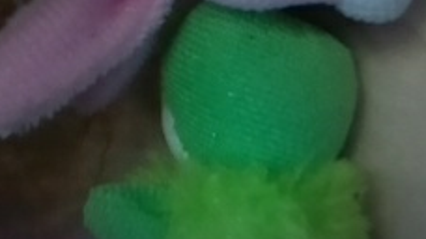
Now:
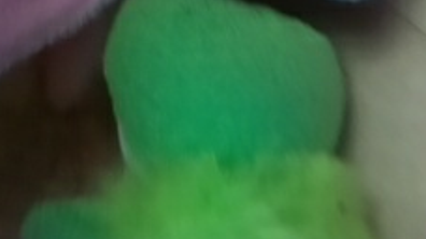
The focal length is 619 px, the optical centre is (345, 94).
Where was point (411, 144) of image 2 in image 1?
[401, 130]
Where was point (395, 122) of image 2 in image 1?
[388, 109]
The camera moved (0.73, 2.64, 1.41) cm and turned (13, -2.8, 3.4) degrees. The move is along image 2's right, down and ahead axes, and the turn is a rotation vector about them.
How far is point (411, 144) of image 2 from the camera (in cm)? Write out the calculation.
Same point in image 1: (401, 130)
Lens distortion: small
With the camera's turn undone = (401, 130) rotated by (-13, 2.8, -3.4) degrees = (441, 271)
Parallax in y = 271 - 144 = 127 px
Pixels from centre = 271 - 94 = 177 px
Depth = (focal length * move down - pixels from centre * move ahead) / parallax = (619 * 2.64 - 177 * 1.41) / 127 = (1634.16 - 249.57) / 127 = 1384.59 / 127 = 10.9 cm
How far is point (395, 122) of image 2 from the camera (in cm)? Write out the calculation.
Same point in image 1: (388, 109)
Lens distortion: small
With the camera's turn undone = (388, 109) rotated by (-13, 2.8, -3.4) degrees = (426, 250)
Parallax in y = 250 - 122 = 128 px
Pixels from centre = 250 - 94 = 156 px
Depth = (focal length * move down - pixels from centre * move ahead) / parallax = (619 * 2.64 - 156 * 1.41) / 128 = (1634.16 - 219.96) / 128 = 1414.2 / 128 = 11.0 cm
